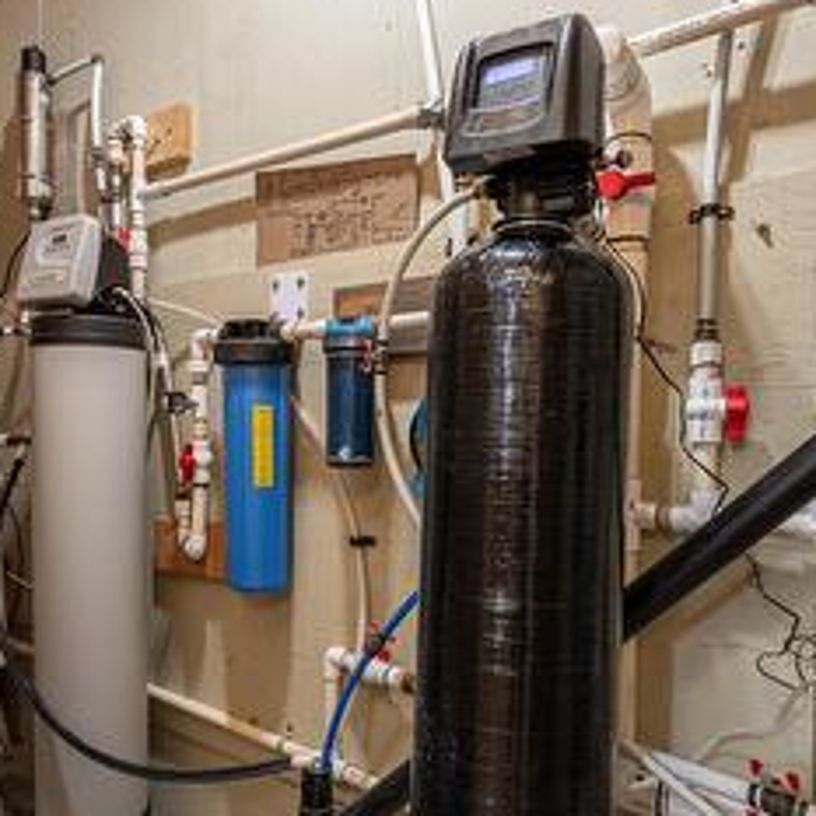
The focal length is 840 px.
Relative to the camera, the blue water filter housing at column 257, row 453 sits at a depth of 1.68 m.
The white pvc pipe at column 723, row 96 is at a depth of 1.28 m.
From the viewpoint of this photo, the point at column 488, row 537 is 1.00 m away.
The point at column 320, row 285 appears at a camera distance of 1.74 m.
